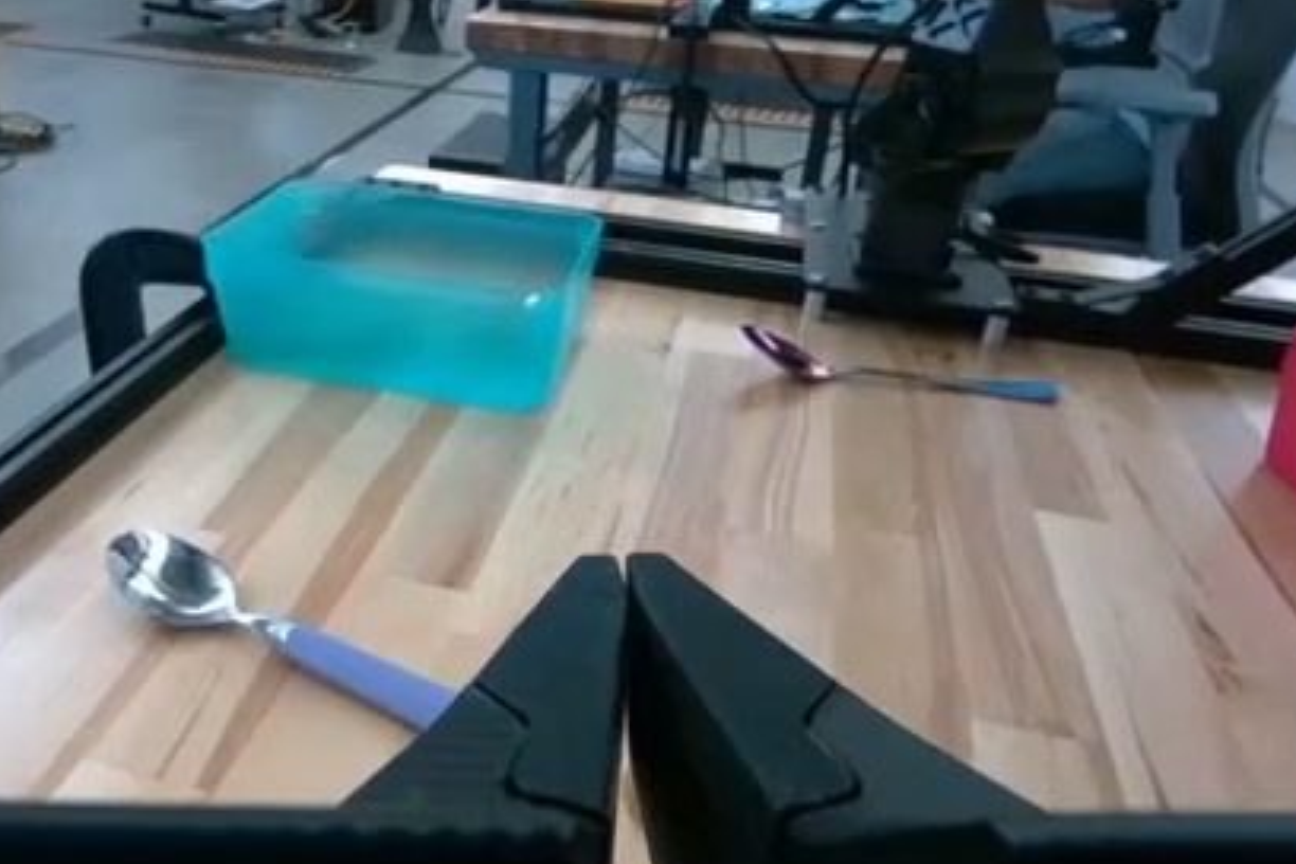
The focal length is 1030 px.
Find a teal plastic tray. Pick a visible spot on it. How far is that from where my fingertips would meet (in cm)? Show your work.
Where the fingertips would meet: at (633, 605), depth ≈ 11.0 cm
Teal plastic tray: at (392, 287), depth ≈ 49.6 cm
Ahead = object depth − fingertip depth = 49.6 − 11.0 = 38.6 cm
Right of the fingertips ≈ -8.0 cm
Down from the fingertips ≈ -8.6 cm
Total distance = √(ahead² + right² + down²) = √(38.6² + (-8.0)² + (-8.6)²) = 40.3 cm
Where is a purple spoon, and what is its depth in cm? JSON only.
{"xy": [808, 370], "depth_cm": 55.9}
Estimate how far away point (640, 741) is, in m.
0.09
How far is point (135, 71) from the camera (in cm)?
470.8
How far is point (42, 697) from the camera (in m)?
0.33
